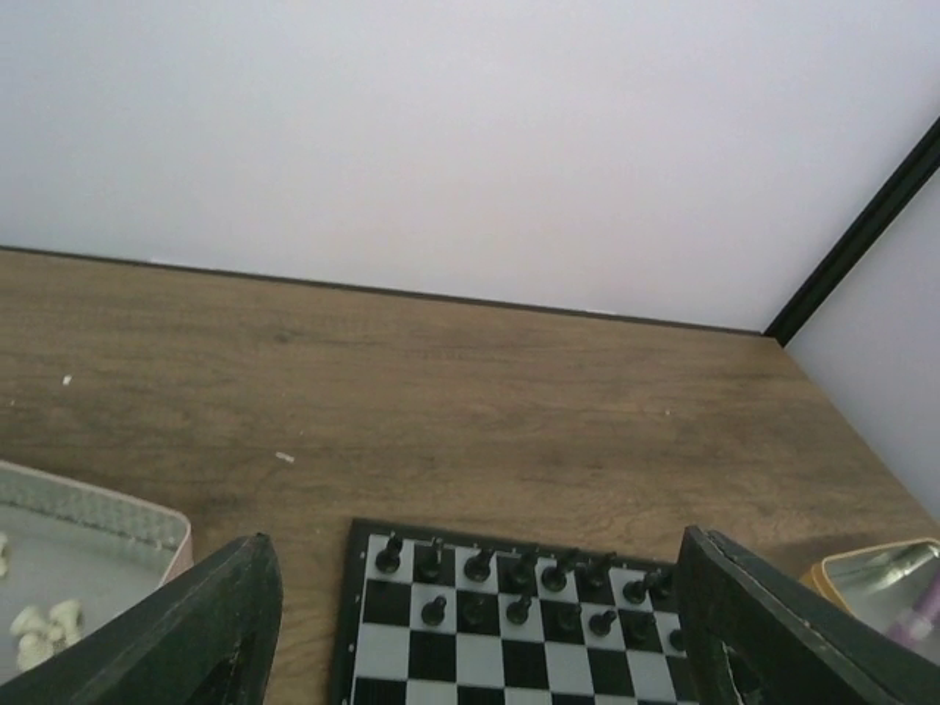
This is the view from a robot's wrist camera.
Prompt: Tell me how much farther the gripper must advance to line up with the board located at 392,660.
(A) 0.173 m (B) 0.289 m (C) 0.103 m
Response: (A) 0.173 m

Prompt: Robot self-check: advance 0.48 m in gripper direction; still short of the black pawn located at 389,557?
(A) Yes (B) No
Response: (B) No

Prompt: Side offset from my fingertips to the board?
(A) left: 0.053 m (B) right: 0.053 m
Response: (A) left: 0.053 m

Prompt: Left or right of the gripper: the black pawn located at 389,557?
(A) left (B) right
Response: (A) left

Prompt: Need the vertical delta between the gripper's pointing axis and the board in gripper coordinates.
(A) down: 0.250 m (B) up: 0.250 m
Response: (A) down: 0.250 m

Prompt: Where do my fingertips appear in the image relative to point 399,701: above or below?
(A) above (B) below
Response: (A) above

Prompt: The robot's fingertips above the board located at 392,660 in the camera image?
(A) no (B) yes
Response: (B) yes

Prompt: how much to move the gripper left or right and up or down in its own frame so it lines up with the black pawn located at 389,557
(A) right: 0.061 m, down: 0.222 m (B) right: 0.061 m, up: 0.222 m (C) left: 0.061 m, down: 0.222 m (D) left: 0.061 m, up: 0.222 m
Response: (C) left: 0.061 m, down: 0.222 m

